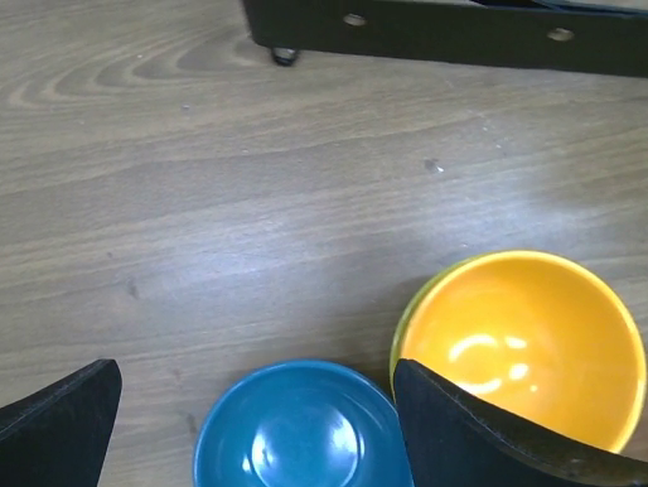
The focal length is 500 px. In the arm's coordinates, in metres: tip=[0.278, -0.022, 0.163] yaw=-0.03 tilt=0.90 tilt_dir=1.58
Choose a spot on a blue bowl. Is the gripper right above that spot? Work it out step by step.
Blue bowl: at (304, 480)
Going straight down, the gripper lands at: (278, 347)
Offset right in the picture ≈ 0.014 m
Offset up in the picture ≈ -0.079 m
Picture right, in the arm's axes = (cos(yaw), sin(yaw)) = (cos(-0.03), sin(-0.03)) = (1.000, -0.030)
Picture up, in the arm's axes = (-sin(yaw), cos(yaw)) = (0.030, 1.000)
Move = offset right * picture right + offset up * picture up = 0.014 * (1.000, -0.030) + (-0.079) * (0.030, 1.000) = (0.012, -0.079) m
Target = tip + move = (0.278, -0.022) + (0.012, -0.079) = (0.290, -0.101) m
Distance to move = sqrt(0.012^2 + (-0.079)^2) = 0.080 m
Lined up (within 0.02 m)? 0.080 >= 0.02, so no
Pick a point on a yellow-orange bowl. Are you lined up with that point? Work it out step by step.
Yellow-orange bowl: at (520, 327)
Going straight down, the gripper lands at: (278, 347)
Offset right in the picture ≈ 0.128 m
Offset up in the picture ≈ 0.012 m
Picture right, in the arm's axes = (cos(yaw), sin(yaw)) = (cos(-0.03), sin(-0.03)) = (1.000, -0.030)
Picture up, in the arm's axes = (-sin(yaw), cos(yaw)) = (0.030, 1.000)
Move = offset right * picture right + offset up * picture up = 0.128 * (1.000, -0.030) + 0.012 * (0.030, 1.000) = (0.128, 0.008) m
Target = tip + move = (0.278, -0.022) + (0.128, 0.008) = (0.406, -0.014) m
Distance to move = sqrt(0.128^2 + 0.008^2) = 0.128 m
Lined up (within 0.02 m)? 0.128 >= 0.02, so no
